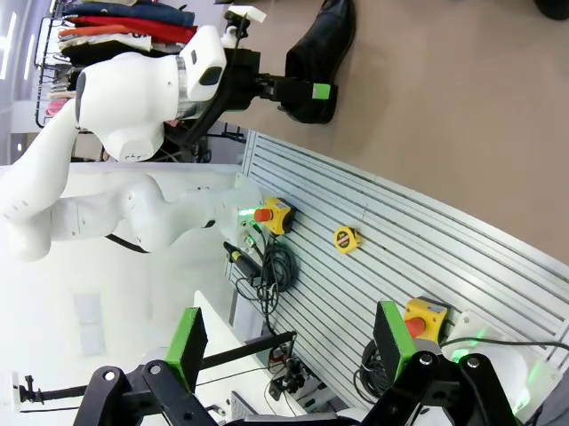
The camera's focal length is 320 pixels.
Q1. Ranking point column 441, row 288 and point column 435, row 60 by distance from the camera, which comes out farther?
A1. point column 441, row 288

Q2. Which is nearest the camera out of point column 454, row 123 and point column 292, row 288?
A2. point column 454, row 123

Q3. Give me the range from the camera to point column 534, row 278. Give it in centimeters.
A3. 41

Q4. I'm wondering how far point column 435, row 60 is from point column 99, row 341. Give it in centimeters.
A4. 246

Q5. What is the Euclidean distance between point column 204, row 76 and point column 292, row 288? Give it in centimeters.
A5. 69

Q6. Find the distance between point column 204, row 76 and the camera. Give it in centimeters.
A6. 33

Q7. Depth reading at point column 99, row 341? Give it in centimeters.
A7. 194

Q8. What distance separates point column 441, row 288 from point column 534, row 278? Give it in centimeters.
A8. 19

